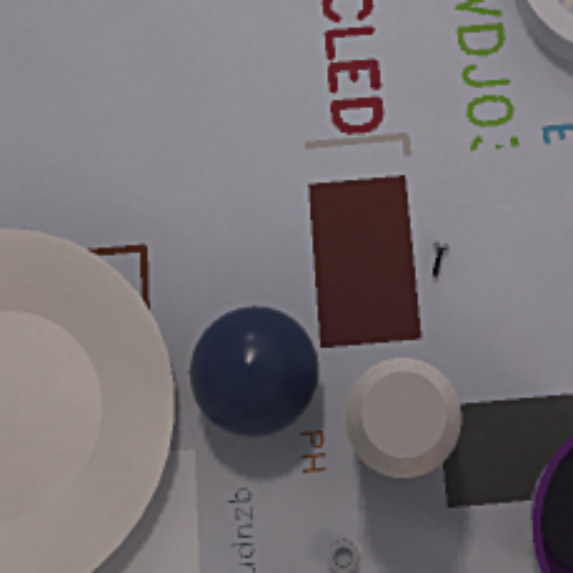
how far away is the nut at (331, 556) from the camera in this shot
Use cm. 51 cm.
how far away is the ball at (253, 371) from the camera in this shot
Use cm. 47 cm.
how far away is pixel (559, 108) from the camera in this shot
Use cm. 53 cm.
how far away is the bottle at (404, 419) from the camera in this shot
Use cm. 40 cm.
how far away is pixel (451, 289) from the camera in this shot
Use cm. 52 cm.
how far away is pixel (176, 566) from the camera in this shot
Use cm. 52 cm.
